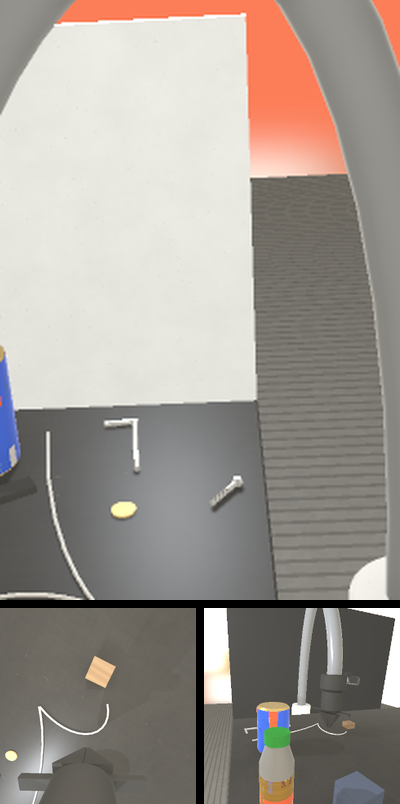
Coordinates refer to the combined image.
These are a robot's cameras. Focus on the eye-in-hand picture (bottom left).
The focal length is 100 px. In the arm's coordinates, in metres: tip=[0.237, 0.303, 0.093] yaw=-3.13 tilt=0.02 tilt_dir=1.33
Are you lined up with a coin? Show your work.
Coin: pixel (11, 755)
Where the gripper would land: (87, 739)
Error right in the picture ~ -0.136 m
Error up in the picture ~ -0.033 m
Picture right, in the arm's axes = (cos(yaw), sin(yaw)) = (cos(-3.13), sin(-3.13)) = (-1.000, -0.012)
Picture up, in the arm's axes = (-sin(yaw), cos(yaw)) = (0.012, -1.000)
Move = error right * picture right + error up * picture up = -0.136 * (-1.000, -0.012) + (-0.033) * (0.012, -1.000) = (0.136, 0.035) m
Target = tip + move = (0.237, 0.303) + (0.136, 0.035) = (0.373, 0.338) m
Distance to move = sqrt(0.136**2 + 0.035**2) = 0.140 m
Lined up (within 0.02 m)? 0.140 >= 0.02, so no
